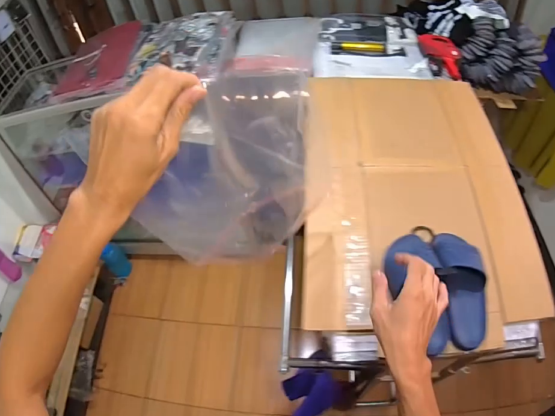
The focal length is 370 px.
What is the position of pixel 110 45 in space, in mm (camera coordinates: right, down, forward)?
(-551, -550, 1057)

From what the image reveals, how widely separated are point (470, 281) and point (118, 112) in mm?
589

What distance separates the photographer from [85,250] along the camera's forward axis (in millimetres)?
298

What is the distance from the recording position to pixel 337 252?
69.1 cm

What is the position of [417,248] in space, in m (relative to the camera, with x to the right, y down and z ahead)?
(0.253, 0.071, 0.630)

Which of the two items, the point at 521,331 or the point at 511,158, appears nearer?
the point at 521,331

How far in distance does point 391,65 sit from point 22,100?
4.869 ft

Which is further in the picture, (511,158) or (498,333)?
(511,158)

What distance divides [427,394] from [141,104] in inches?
17.16

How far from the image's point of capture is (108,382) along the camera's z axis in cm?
146.2

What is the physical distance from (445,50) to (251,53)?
667 millimetres

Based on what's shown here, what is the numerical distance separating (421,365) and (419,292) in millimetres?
91

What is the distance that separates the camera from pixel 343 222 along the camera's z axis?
0.727 metres

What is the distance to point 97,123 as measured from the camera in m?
0.280

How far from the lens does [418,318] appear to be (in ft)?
1.358

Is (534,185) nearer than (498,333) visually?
No

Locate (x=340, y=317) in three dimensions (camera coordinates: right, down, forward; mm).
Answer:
(108, 187, 607)

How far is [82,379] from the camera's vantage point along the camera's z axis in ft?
4.369

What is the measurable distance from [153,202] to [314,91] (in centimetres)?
88.8

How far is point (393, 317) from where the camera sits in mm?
423

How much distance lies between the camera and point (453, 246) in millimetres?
623
